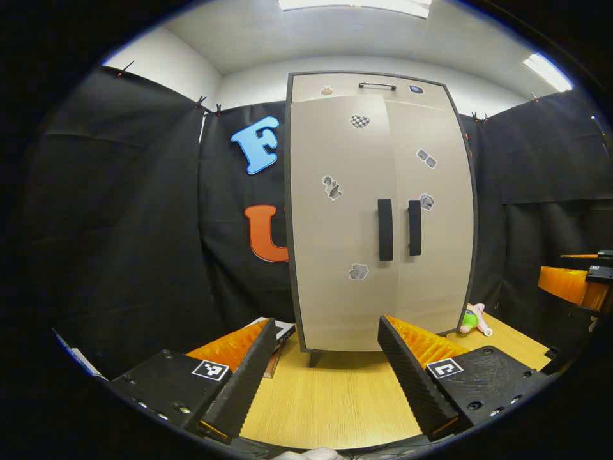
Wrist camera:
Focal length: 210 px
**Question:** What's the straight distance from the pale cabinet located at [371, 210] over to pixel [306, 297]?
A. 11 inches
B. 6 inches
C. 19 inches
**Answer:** A

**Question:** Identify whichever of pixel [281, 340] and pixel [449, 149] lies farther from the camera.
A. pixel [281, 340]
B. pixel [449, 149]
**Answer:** A

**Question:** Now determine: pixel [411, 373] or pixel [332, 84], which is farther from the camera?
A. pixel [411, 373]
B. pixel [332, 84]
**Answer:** B

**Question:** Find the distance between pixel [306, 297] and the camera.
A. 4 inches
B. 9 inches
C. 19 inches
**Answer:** C

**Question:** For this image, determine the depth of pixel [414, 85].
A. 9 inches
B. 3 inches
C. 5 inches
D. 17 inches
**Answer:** D

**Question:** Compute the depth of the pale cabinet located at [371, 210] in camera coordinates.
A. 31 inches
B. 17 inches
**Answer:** B

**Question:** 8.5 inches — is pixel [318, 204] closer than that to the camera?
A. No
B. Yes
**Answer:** A

